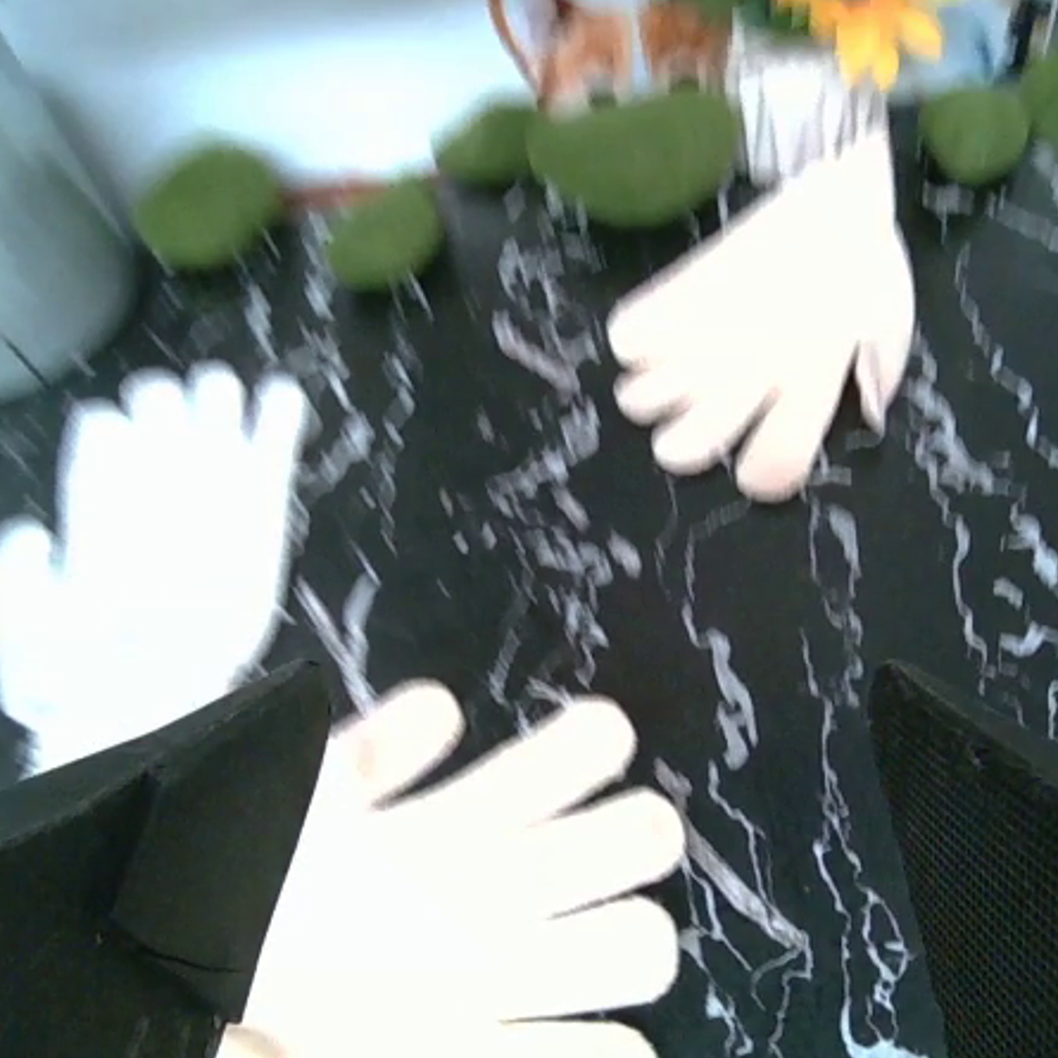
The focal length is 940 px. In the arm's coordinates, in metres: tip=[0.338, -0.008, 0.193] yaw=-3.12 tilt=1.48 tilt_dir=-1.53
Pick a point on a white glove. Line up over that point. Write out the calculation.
White glove: pixel (153, 550)
Spot straight below the gripper: (689, 944)
Gap right in the picture ≈ -0.228 m
Gap up in the picture ≈ 0.168 m
Picture right, in the arm's axes = (cos(yaw), sin(yaw)) = (cos(-3.12), sin(-3.12)) = (-1.000, -0.022)
Picture up, in the arm's axes = (-sin(yaw), cos(yaw)) = (0.022, -1.000)
Move = gap right × picture right + gap up × picture up = -0.228 × (-1.000, -0.022) + 0.168 × (0.022, -1.000) = (0.232, -0.163) m
Goal = tip + move = (0.338, -0.008) + (0.232, -0.163) = (0.570, -0.171) m
Distance to move = √(0.232² + (-0.163)²) = 0.284 m
Lined up before moving (within 0.02 m)? 0.284 ≥ 0.02, so no
